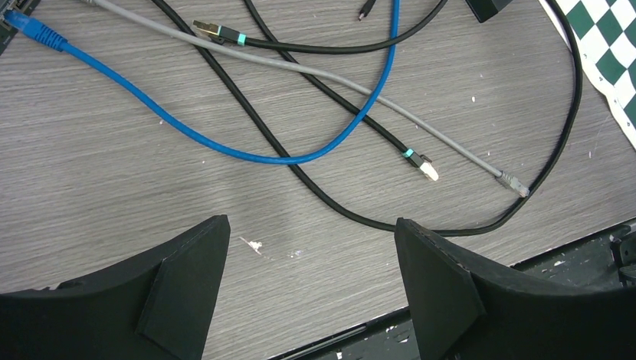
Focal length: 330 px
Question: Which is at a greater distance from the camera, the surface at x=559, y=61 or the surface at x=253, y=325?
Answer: The surface at x=559, y=61

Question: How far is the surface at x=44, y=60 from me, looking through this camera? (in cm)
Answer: 24.4 centimeters

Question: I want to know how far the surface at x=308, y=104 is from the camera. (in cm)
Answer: 30.4 centimeters

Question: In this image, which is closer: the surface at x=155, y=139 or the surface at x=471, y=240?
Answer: The surface at x=155, y=139

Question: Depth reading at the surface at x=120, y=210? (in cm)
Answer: 25.6 centimeters

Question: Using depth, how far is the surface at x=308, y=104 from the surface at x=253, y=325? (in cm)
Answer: 20.2 centimeters

